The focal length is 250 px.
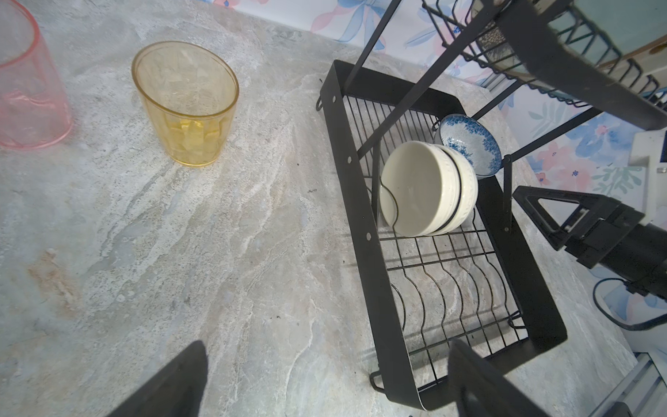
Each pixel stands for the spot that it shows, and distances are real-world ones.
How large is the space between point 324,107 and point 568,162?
0.68m

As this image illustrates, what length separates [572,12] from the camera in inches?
5.45

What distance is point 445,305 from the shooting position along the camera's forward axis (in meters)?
0.35

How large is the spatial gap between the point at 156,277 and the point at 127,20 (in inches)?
12.71

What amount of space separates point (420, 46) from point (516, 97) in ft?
1.17

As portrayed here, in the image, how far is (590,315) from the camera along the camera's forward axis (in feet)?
1.68

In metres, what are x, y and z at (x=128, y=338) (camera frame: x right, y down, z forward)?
(-0.171, 0.101, 0.199)

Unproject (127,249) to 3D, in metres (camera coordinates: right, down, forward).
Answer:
(-0.191, 0.035, 0.223)

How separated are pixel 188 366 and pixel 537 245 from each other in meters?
0.66

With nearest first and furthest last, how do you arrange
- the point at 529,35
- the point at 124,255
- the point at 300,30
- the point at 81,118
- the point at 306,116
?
the point at 529,35 < the point at 124,255 < the point at 81,118 < the point at 306,116 < the point at 300,30

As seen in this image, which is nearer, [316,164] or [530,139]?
[316,164]

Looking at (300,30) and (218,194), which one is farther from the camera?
(300,30)

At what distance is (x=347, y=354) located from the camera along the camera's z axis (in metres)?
0.27

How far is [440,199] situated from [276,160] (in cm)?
20.9

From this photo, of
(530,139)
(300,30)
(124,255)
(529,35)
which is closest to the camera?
(529,35)

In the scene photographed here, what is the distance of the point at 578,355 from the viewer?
44.4cm

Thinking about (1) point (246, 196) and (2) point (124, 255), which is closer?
(2) point (124, 255)

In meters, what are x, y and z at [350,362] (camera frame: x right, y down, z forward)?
(0.019, 0.159, 0.269)

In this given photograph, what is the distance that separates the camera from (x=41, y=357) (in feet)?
0.57

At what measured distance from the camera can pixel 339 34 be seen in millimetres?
533

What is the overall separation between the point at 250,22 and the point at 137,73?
0.961ft

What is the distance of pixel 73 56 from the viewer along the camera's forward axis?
0.888ft

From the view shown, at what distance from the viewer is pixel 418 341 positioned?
0.32m
